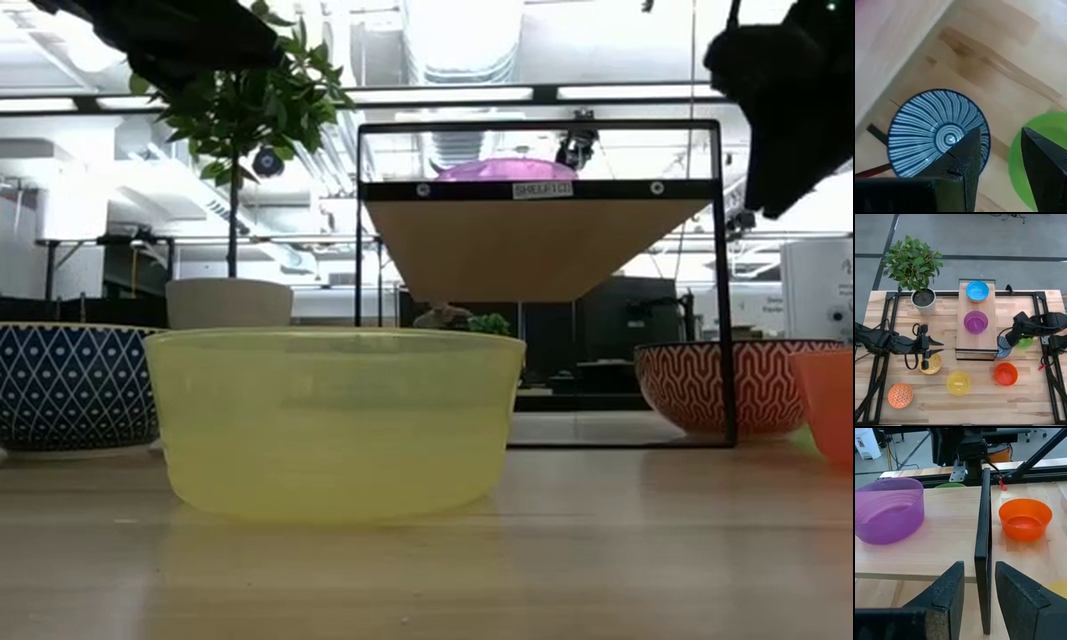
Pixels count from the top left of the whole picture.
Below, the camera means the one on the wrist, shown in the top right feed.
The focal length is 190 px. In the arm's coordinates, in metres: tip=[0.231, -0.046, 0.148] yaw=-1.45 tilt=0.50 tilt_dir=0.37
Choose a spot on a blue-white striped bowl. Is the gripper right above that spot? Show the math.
Blue-white striped bowl: at (939, 140)
Where the gripper would land: (1010, 133)
Error right in the picture ≈ -0.096 m
Error up in the picture ≈ -0.010 m
Picture right, in the arm's axes = (cos(yaw), sin(yaw)) = (cos(-1.45), sin(-1.45)) = (0.121, -0.993)
Picture up, in the arm's axes = (-sin(yaw), cos(yaw)) = (0.993, 0.121)
Move = error right × picture right + error up × picture up = -0.096 × (0.121, -0.993) + (-0.010) × (0.993, 0.121) = (-0.022, 0.094) m
Goal = tip + move = (0.231, -0.046) + (-0.022, 0.094) = (0.209, 0.048) m
Distance to move = √((-0.022)² + 0.094²) = 0.097 m
Lined up (within 0.02 m)? 0.097 ≥ 0.02, so no
